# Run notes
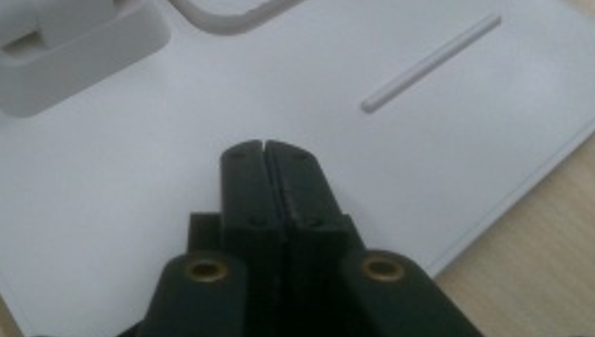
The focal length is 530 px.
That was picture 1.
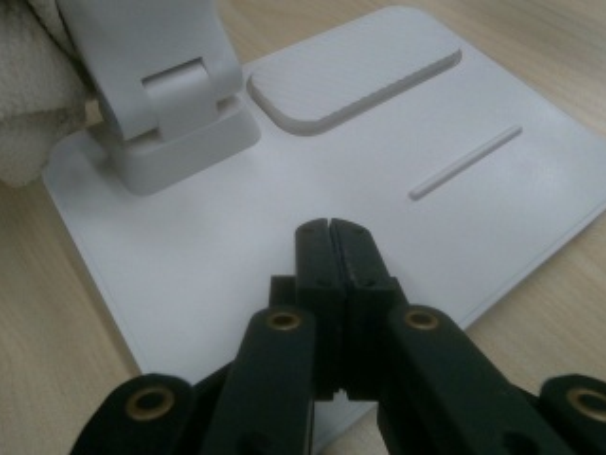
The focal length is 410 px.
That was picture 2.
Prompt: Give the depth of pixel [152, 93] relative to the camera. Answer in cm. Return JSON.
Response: {"estimate_cm": 10.6}

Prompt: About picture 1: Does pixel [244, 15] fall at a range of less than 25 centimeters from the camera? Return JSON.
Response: {"estimate": true}

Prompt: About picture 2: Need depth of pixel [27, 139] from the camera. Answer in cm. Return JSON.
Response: {"estimate_cm": 10.6}

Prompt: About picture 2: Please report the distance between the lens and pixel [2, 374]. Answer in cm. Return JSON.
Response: {"estimate_cm": 11.2}

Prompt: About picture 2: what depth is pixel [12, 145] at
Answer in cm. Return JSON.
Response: {"estimate_cm": 10.4}

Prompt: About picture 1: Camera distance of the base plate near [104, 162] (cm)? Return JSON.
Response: {"estimate_cm": 11.5}

